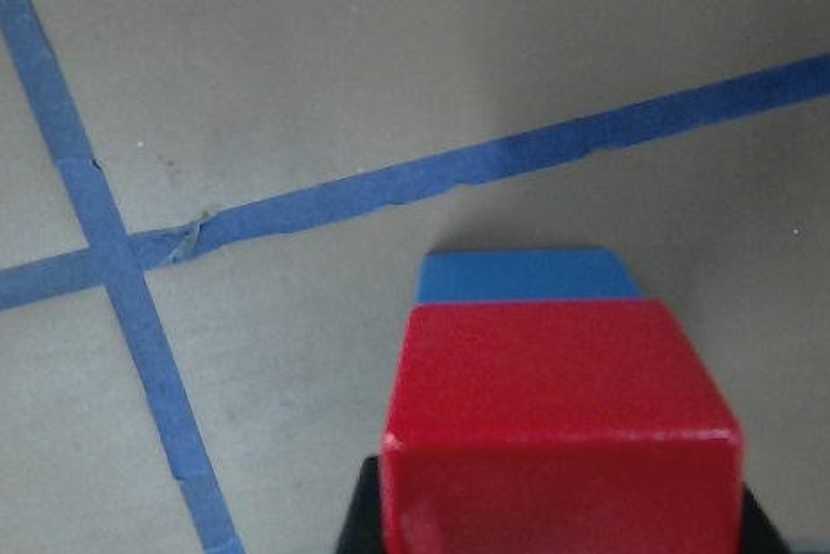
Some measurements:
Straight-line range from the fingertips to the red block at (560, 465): 4.9 centimeters.
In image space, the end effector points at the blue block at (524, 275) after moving up.
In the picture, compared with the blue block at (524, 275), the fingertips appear lower.
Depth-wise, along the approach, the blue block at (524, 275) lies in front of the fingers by 3.8 centimeters.
